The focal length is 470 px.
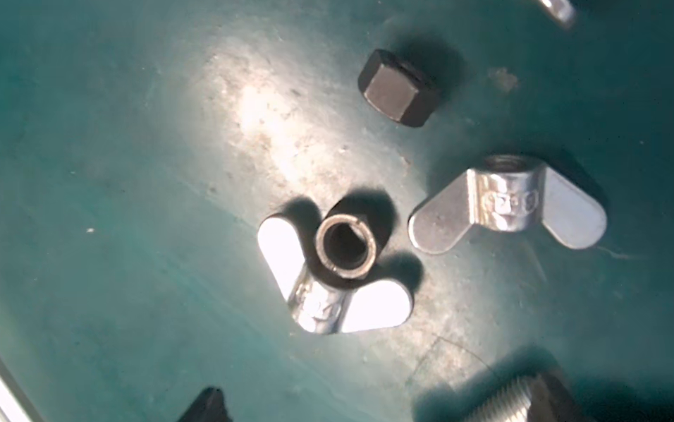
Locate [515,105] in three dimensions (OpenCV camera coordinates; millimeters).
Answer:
(52, -29, 134)

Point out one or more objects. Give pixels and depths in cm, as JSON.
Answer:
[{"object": "black nut", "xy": [398, 87], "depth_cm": 12.5}]

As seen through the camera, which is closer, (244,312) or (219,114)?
(219,114)

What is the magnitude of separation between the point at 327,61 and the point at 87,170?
0.110 meters

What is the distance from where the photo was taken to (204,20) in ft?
0.517

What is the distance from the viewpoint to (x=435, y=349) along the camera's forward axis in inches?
6.47

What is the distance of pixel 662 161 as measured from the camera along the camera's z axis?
0.126m

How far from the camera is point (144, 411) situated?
0.718 ft

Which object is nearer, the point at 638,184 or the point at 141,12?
the point at 638,184

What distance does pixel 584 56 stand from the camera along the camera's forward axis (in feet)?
0.408

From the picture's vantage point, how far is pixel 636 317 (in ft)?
0.458

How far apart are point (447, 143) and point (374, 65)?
3.3 centimetres

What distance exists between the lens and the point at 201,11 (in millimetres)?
157

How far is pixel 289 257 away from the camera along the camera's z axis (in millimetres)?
165

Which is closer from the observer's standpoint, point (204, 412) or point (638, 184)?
point (204, 412)

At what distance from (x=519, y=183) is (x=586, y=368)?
62mm

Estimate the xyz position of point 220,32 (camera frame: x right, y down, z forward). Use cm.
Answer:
(-3.9, -5.7, 15.7)

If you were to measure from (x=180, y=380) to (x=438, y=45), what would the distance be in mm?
161
